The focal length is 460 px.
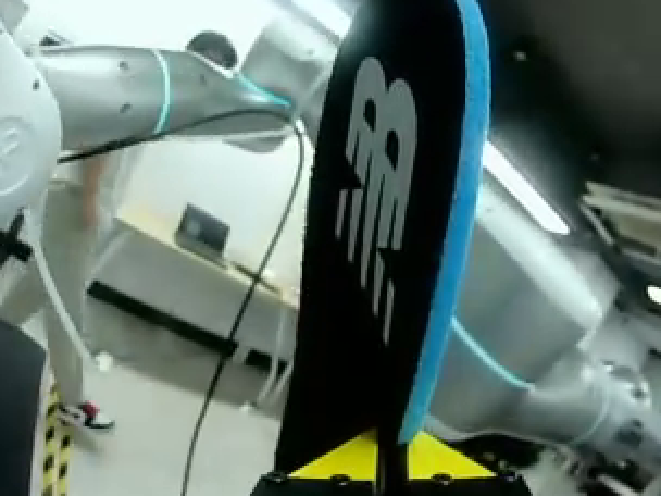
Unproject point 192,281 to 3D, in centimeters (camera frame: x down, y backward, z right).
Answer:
(23.4, -317.2, -99.0)

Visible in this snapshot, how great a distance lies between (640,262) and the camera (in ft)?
12.728

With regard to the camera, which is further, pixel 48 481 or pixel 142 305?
pixel 142 305

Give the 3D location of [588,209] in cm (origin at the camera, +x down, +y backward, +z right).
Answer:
(-32.8, -336.3, 211.6)

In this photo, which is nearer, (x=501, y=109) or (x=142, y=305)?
(x=142, y=305)

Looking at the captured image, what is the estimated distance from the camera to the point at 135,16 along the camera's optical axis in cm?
251.6

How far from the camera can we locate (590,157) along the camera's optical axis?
3.634m

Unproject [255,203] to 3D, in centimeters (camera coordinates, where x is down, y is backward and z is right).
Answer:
(-30.9, -317.5, -52.8)

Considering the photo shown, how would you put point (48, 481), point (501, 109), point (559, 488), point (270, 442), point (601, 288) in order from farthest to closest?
point (601, 288), point (559, 488), point (501, 109), point (270, 442), point (48, 481)

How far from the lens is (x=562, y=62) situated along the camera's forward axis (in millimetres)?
2862

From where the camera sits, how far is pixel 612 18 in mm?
2178

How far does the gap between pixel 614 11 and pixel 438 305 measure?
298.6 cm

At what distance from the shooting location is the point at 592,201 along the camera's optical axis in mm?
3146

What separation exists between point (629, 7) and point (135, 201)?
3289mm

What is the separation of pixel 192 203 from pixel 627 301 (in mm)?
5092

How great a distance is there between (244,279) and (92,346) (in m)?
1.018

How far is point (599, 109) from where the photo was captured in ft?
9.896

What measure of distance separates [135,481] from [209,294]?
5.839ft

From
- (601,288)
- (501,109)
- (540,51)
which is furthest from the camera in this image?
(601,288)

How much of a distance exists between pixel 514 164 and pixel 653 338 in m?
3.552

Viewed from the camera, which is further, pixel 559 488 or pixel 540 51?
pixel 559 488

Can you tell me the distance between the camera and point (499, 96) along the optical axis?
10.881ft

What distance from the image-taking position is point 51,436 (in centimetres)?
147.7
